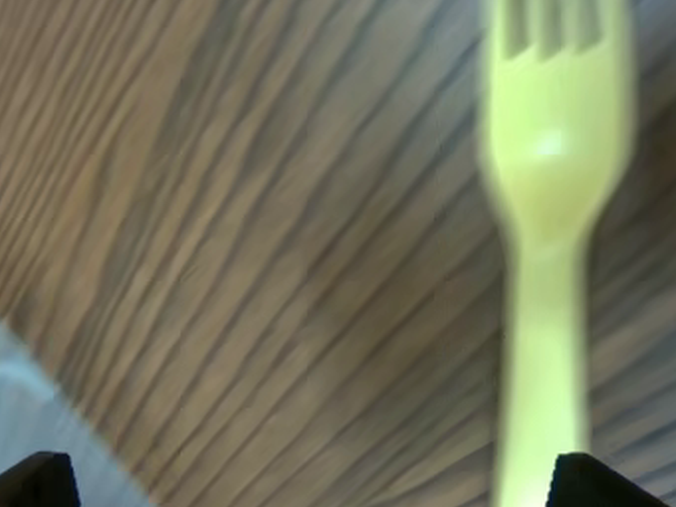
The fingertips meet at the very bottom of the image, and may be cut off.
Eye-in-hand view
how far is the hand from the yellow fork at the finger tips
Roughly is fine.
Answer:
Estimated at 3 inches.
